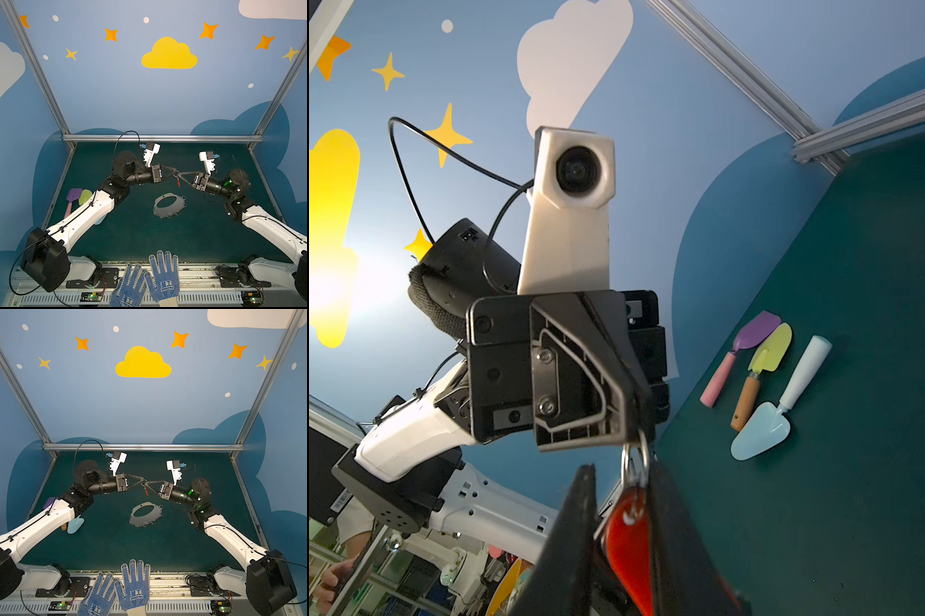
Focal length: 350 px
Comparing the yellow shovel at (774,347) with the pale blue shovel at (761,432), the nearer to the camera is the pale blue shovel.
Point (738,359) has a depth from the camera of 66 cm.
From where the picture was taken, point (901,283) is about 45 cm away.
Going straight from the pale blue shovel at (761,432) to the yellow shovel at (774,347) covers 14 cm.
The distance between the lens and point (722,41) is 64 cm.
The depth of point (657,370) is 18 cm.
